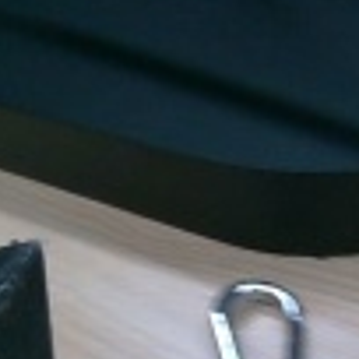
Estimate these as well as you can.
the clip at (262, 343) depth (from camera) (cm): 18.5
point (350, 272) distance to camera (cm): 19.7
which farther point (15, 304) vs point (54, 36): point (54, 36)
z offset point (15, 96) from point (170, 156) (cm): 8.6
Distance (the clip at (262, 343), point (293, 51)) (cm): 12.8
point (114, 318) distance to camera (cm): 20.1
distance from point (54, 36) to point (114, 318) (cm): 14.7
